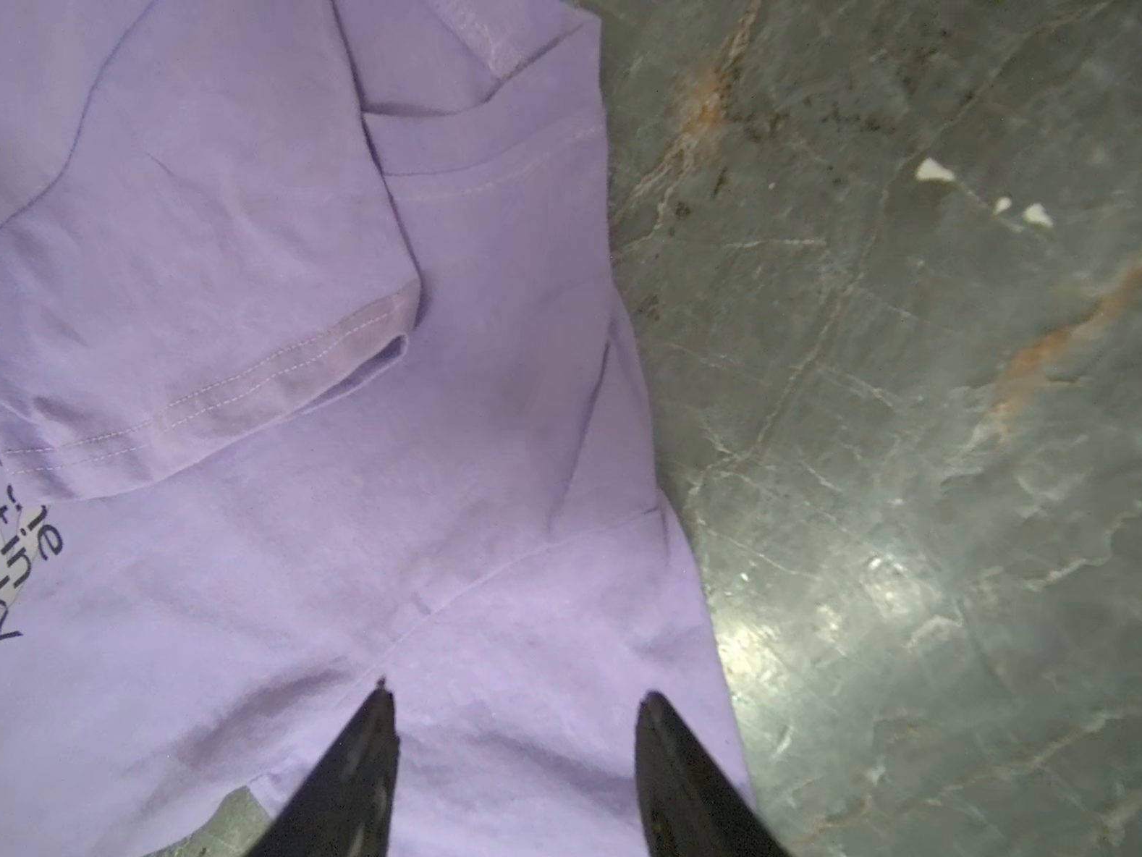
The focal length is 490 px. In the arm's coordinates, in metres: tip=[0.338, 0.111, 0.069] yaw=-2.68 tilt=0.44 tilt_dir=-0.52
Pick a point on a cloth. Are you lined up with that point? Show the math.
Cloth: at (255, 459)
Spot straight below the gripper: (560, 586)
Error right in the image: about -0.107 m
Error up in the image: about 0.034 m
Image right, in the arm's axes = (cos(yaw), sin(yaw)) = (cos(-2.68), sin(-2.68)) = (-0.895, -0.445)
Image up, in the arm's axes = (-sin(yaw), cos(yaw)) = (0.445, -0.895)
Move = error right * image right + error up * image up = -0.107 * (-0.895, -0.445) + 0.034 * (0.445, -0.895) = (0.111, 0.017) m
Target = tip + move = (0.338, 0.111) + (0.111, 0.017) = (0.449, 0.128) m
Distance to move = sqrt(0.111^2 + 0.017^2) = 0.112 m
Lined up (within 0.02 m)? 0.112 >= 0.02, so no
